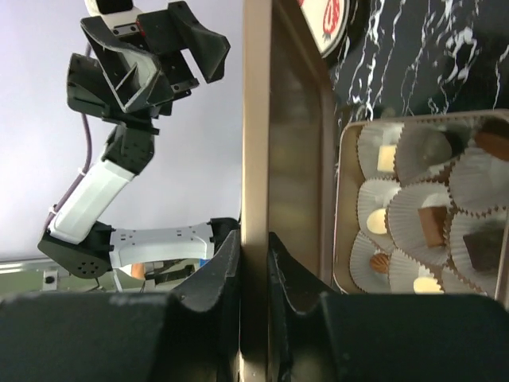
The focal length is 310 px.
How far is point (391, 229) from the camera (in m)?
0.31
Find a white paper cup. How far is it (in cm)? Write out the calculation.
Location: (421, 195)
Opposite edges: (416, 258), (421, 183)
Size in the image = √((421 - 416)² + (258 - 183)²) = 75 px
True size ≈ 7.0 cm
Depth = focal length × true size / size in the image = 310 × 7.0 / 75 = 28.9 cm
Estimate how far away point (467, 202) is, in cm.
23.4
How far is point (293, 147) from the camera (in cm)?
18.7
